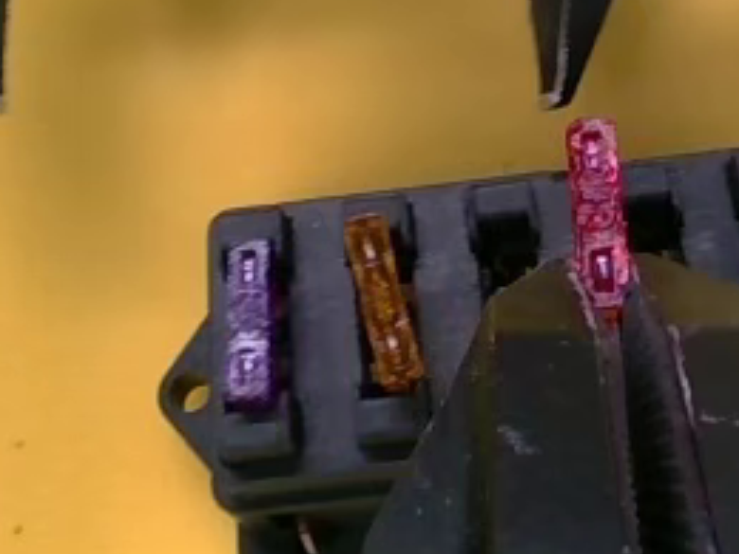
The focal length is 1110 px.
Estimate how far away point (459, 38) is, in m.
0.176
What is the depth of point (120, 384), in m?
0.154
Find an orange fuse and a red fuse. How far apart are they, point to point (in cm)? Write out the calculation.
Orange fuse: pixel (399, 367), depth ≈ 12.3 cm
Red fuse: pixel (595, 174), depth ≈ 11.2 cm
Difference across the image ≈ 3.0 cm
Depth difference = 12.3 - 11.2 = 1.1 cm
Straight-line distance = √(difference across the image² + depth difference²) = √(3.0² + 1.1²) = 3.2 cm
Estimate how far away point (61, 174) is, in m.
0.167
